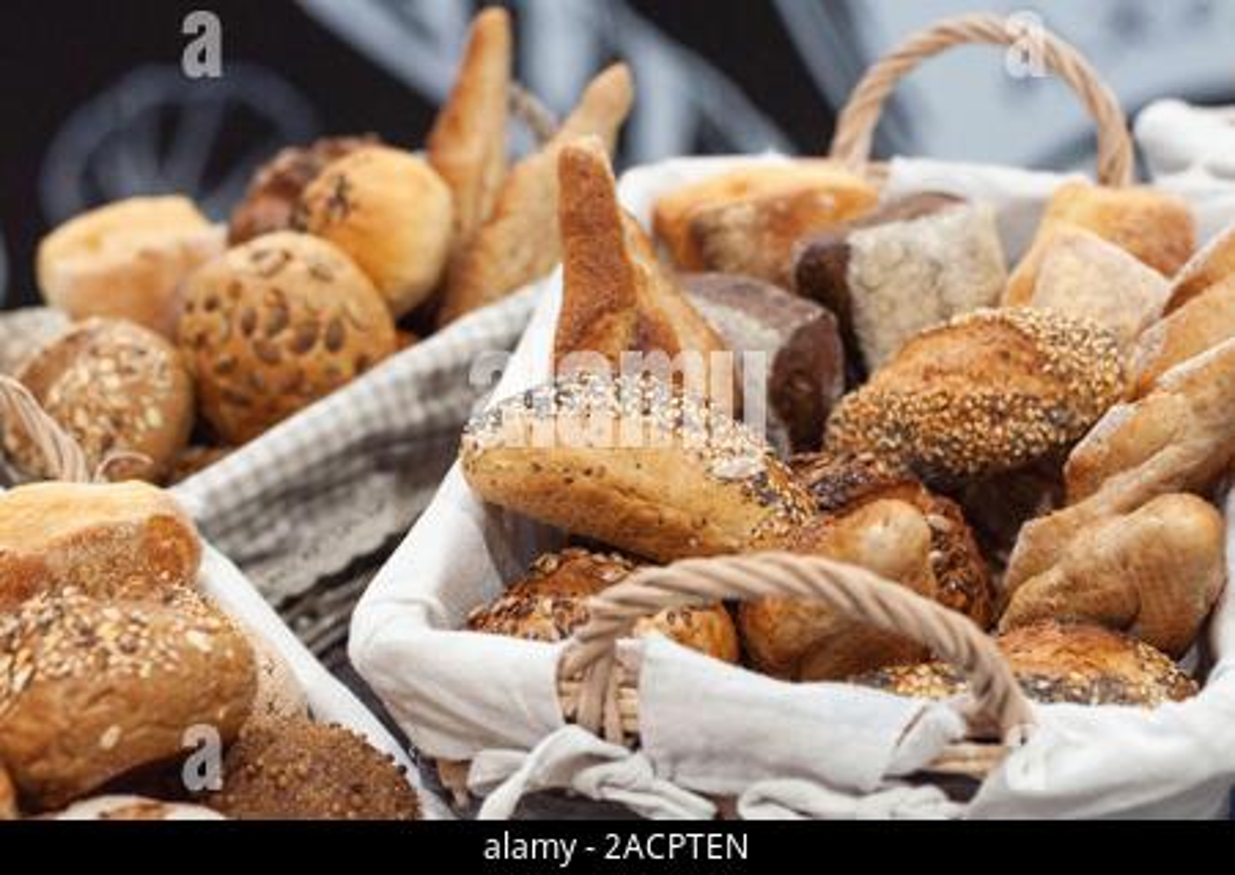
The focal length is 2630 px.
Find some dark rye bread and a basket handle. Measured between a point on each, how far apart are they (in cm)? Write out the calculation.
Dark rye bread: pixel (786, 349), depth ≈ 104.1 cm
Basket handle: pixel (786, 585), depth ≈ 78.2 cm
Offset across the image ≈ 8.1 cm
Depth offset = 104.1 − 78.2 = 25.9 cm
Straight-line distance = √(offset across the image² + depth offset²) = √(8.1² + 25.9²) = 27.1 cm
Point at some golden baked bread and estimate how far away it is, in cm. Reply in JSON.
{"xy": [632, 467], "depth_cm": 90.2}
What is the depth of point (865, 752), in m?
0.808
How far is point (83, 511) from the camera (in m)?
0.937
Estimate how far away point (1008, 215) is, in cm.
118.5
